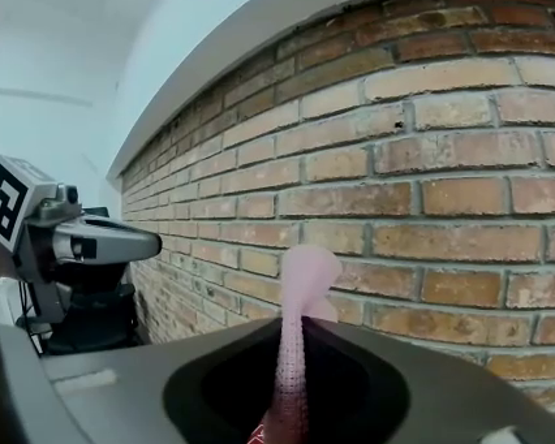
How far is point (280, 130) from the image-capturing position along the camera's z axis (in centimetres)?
37.1

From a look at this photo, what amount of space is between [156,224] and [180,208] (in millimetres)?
278

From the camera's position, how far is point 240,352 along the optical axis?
6.7 cm

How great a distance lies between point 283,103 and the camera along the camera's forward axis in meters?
0.362

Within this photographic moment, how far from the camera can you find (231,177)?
466 millimetres

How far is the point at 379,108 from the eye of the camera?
248mm

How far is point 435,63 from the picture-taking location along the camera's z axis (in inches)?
7.34

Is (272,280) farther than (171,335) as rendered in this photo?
No

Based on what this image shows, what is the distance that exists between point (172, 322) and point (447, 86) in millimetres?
1128

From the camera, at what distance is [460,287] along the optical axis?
0.612 feet

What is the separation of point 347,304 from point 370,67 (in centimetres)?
38.9

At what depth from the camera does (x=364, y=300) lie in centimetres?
27.2

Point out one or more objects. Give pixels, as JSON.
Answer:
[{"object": "cloth", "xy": [300, 288]}]

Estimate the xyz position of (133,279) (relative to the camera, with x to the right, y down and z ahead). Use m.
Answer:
(-1.075, 0.418, 1.275)

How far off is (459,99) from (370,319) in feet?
1.134

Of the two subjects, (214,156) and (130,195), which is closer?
(214,156)

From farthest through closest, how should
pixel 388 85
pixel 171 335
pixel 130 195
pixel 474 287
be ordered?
pixel 130 195 → pixel 171 335 → pixel 388 85 → pixel 474 287

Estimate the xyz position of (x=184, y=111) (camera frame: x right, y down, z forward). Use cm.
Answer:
(-35.3, -41.1, 65.3)
